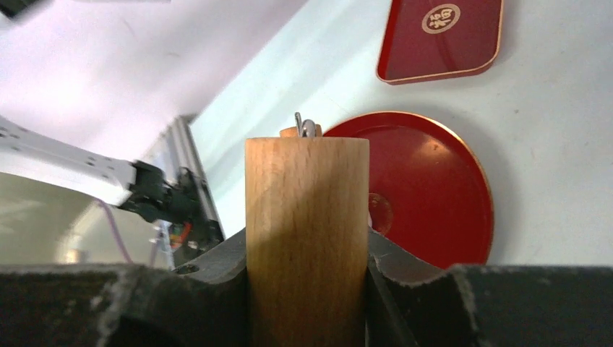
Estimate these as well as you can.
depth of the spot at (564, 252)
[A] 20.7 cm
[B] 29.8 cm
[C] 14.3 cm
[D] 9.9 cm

B

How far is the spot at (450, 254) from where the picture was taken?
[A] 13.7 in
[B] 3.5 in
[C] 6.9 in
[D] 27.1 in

A

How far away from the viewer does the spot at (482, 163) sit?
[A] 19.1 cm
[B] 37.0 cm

B

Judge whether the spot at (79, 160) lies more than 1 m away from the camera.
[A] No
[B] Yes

A

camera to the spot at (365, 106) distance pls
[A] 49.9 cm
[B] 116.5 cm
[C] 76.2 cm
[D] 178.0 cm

A

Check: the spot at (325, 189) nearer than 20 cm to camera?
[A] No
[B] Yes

B

